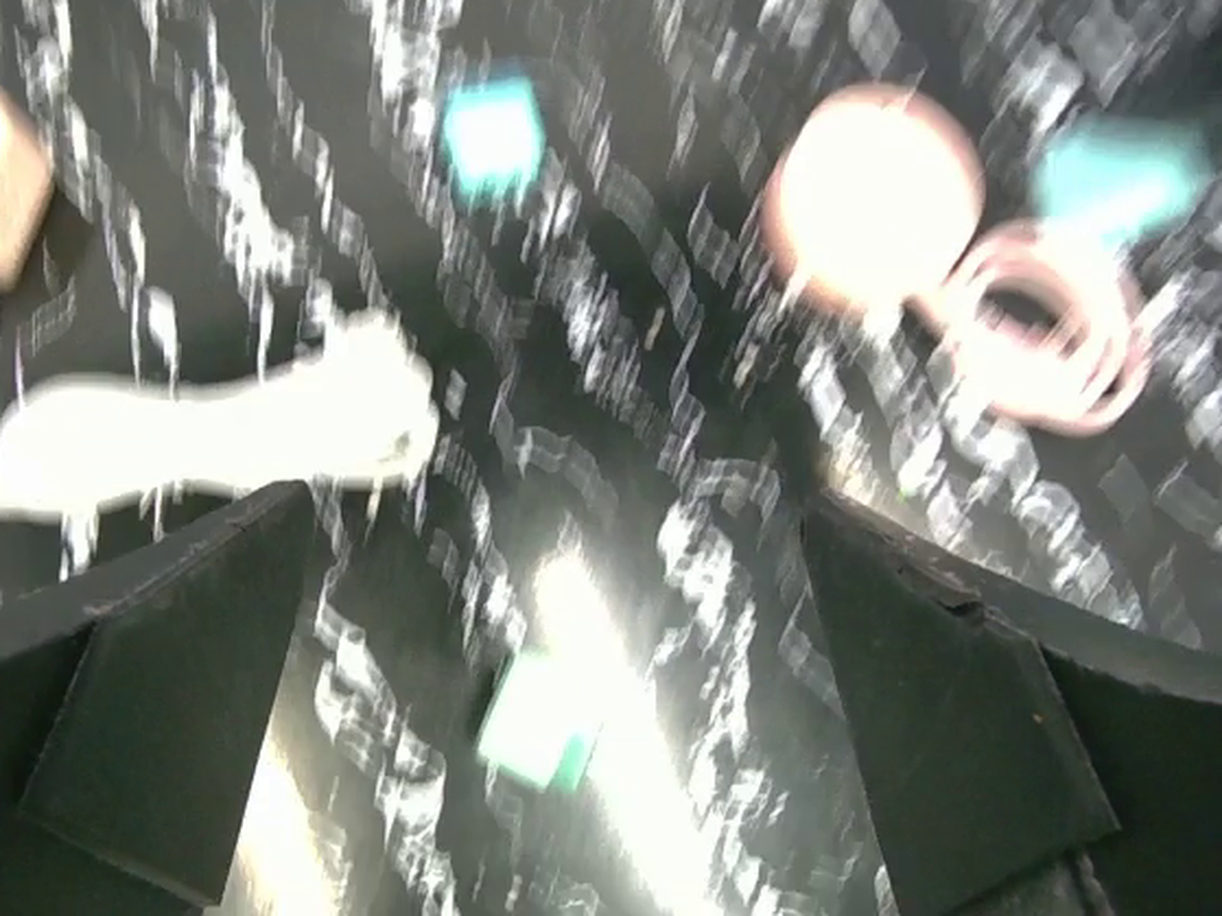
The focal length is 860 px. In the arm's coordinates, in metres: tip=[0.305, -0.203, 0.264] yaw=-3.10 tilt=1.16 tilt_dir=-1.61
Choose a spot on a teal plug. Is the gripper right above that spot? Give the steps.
Teal plug: at (1118, 178)
Spot straight below the gripper: (465, 596)
Offset right in the picture ≈ 0.214 m
Offset up in the picture ≈ 0.138 m
Picture right, in the arm's axes = (cos(yaw), sin(yaw)) = (cos(-3.10), sin(-3.10)) = (-0.999, -0.042)
Picture up, in the arm's axes = (-sin(yaw), cos(yaw)) = (0.042, -0.999)
Move = offset right · picture right + offset up · picture up = 0.214 · (-0.999, -0.042) + 0.138 · (0.042, -0.999) = (-0.208, -0.147) m
Target = tip + move = (0.305, -0.203) + (-0.208, -0.147) = (0.097, -0.350) m
Distance to move = √((-0.208)² + (-0.147)²) = 0.255 m
Lined up (within 0.02 m)? 0.255 ≥ 0.02, so no
